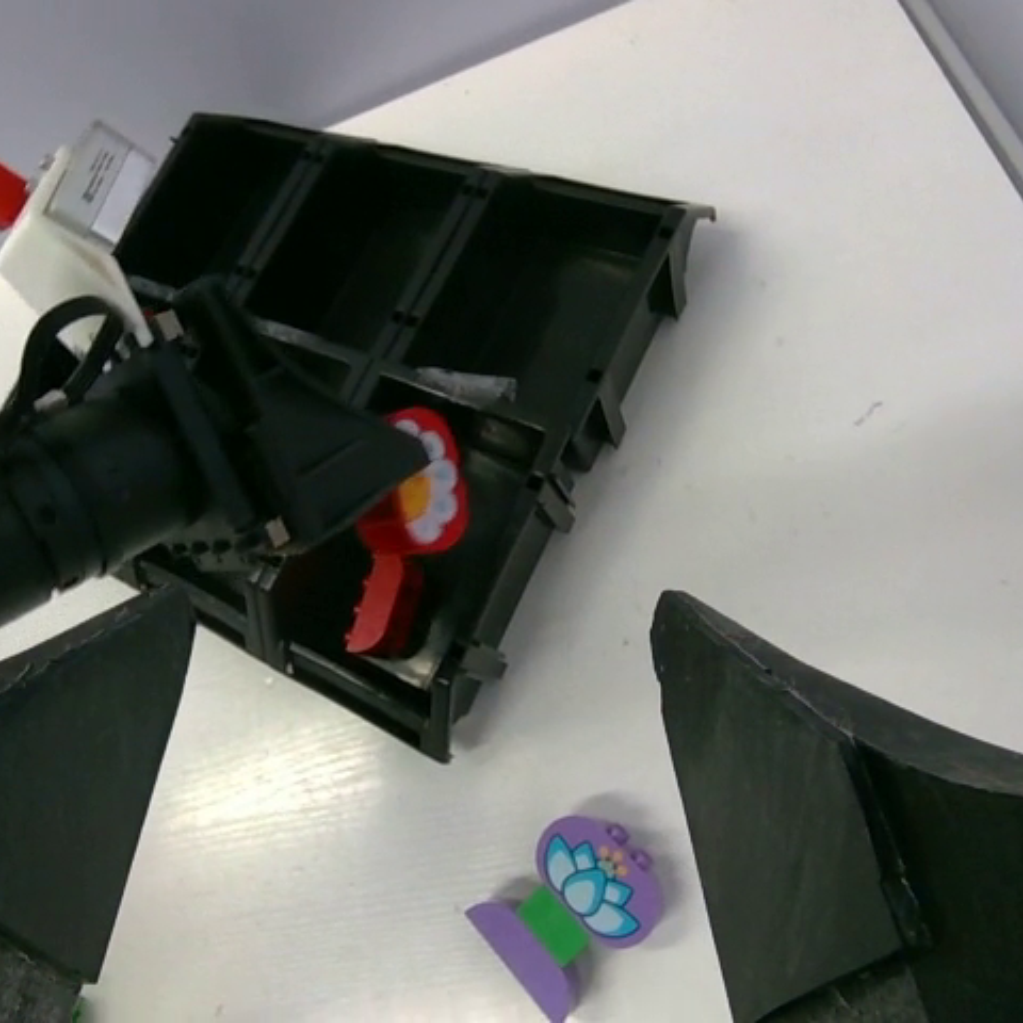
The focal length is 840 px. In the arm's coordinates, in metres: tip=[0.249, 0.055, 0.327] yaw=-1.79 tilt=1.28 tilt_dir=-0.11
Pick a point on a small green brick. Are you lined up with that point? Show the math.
Small green brick: pixel (542, 911)
Spot straight below the gripper: (654, 763)
Offset right in the image ≈ -0.053 m
Offset up in the image ≈ -0.068 m
Image right, in the arm's axes = (cos(yaw), sin(yaw)) = (cos(-1.79), sin(-1.79)) = (-0.217, -0.976)
Image up, in the arm's axes = (-sin(yaw), cos(yaw)) = (0.976, -0.217)
Move = offset right · image right + offset up · image up = -0.053 · (-0.217, -0.976) + (-0.068) · (0.976, -0.217) = (-0.055, 0.066) m
Target = tip + move = (0.249, 0.055) + (-0.055, 0.066) = (0.194, 0.121) m
Distance to move = √((-0.055)² + 0.066²) = 0.086 m
Lined up (within 0.02 m)? 0.086 ≥ 0.02, so no
